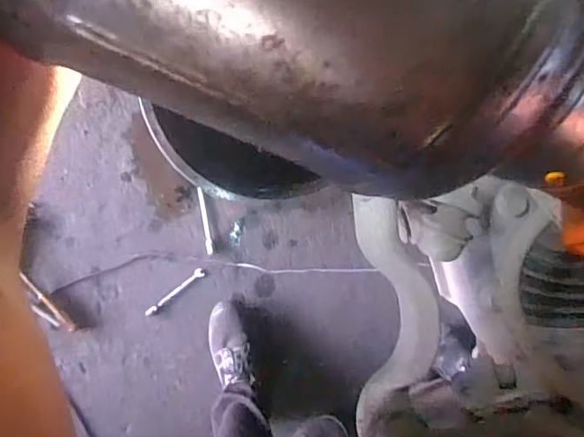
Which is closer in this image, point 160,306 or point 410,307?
point 410,307

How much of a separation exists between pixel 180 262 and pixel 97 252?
0.20 metres

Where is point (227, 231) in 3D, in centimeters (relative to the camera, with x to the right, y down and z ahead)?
(-15.9, 3.1, 138.1)

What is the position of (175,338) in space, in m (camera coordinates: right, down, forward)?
(-0.281, 0.291, 1.338)

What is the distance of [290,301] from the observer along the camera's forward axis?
4.540 feet

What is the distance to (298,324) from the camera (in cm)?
138.3

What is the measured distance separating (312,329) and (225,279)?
250 millimetres

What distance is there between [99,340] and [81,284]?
0.460ft

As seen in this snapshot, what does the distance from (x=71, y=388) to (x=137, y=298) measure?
0.26 metres

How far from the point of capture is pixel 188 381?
4.375 feet

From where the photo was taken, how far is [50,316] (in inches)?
50.96

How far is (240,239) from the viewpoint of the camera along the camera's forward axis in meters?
1.39

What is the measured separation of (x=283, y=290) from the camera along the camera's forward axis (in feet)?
4.54

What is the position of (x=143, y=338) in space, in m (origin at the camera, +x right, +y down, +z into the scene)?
(-0.356, 0.286, 1.327)

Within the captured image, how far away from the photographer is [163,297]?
1.34m

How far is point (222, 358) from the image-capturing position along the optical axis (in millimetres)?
1297

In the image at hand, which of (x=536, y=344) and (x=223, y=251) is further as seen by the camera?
(x=223, y=251)

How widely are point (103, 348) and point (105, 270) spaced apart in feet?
0.61

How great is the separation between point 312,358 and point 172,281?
0.39m

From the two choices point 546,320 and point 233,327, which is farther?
point 233,327

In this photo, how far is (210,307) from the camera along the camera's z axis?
4.421 ft
